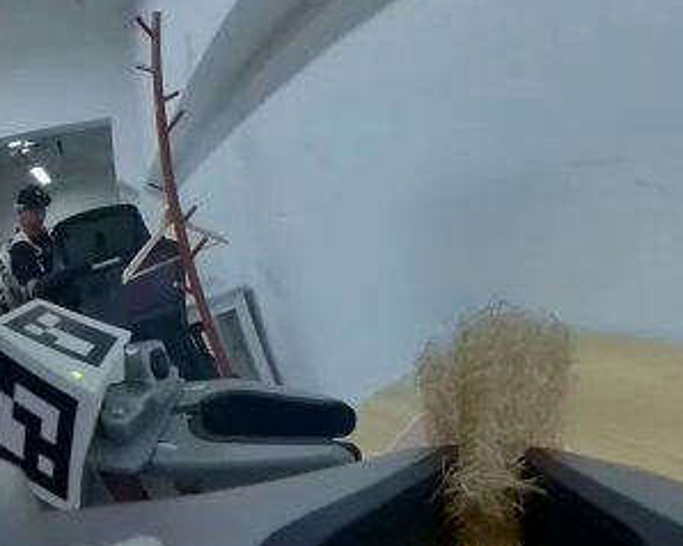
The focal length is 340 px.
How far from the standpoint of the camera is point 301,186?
3.073 feet

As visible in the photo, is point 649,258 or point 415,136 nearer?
point 649,258

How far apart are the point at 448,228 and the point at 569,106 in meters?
0.279

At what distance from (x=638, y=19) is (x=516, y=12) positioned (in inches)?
6.55

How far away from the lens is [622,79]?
27.1cm

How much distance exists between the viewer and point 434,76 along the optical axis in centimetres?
50.1

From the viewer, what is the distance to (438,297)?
2.062 feet

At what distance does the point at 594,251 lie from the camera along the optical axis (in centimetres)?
35.6

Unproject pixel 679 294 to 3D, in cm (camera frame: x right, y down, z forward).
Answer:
(38.6, 2.6, 27.1)

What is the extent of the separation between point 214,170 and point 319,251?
856 mm

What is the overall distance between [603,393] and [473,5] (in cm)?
54.9

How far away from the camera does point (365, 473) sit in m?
0.083

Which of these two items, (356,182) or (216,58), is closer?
(356,182)

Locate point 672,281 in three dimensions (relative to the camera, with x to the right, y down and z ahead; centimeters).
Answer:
(37.7, 0.9, 27.5)

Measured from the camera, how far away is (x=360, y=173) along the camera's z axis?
71.6 centimetres

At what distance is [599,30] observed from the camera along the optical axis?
0.904 feet

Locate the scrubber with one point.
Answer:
(496, 381)

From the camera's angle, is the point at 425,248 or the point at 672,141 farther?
the point at 425,248
